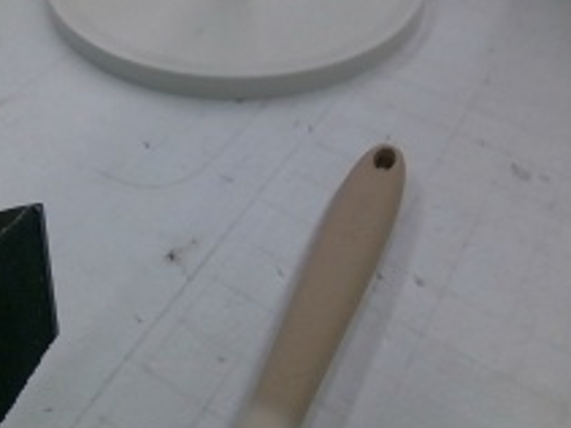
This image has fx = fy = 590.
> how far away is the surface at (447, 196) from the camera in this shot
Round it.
Approximately 9 inches
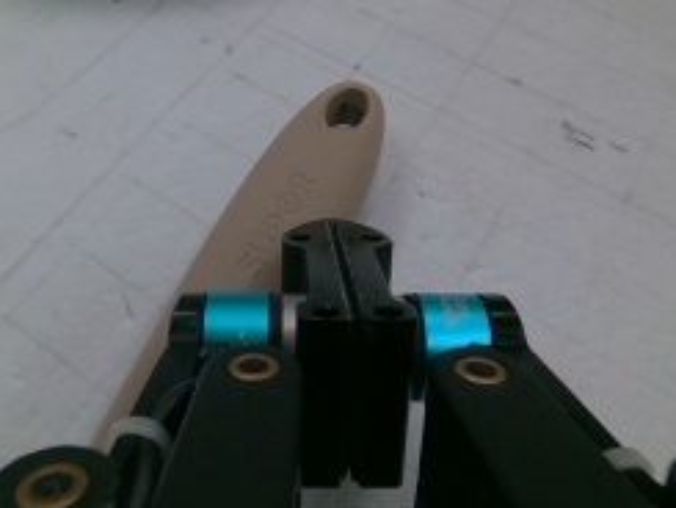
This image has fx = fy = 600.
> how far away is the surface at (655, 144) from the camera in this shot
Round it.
Approximately 6 inches
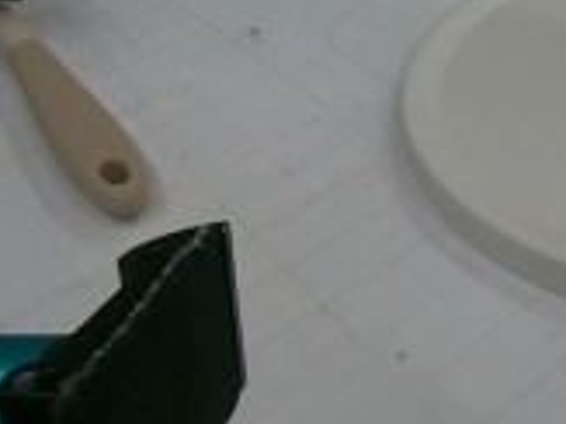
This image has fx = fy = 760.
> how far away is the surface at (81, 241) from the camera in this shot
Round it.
Approximately 10 inches
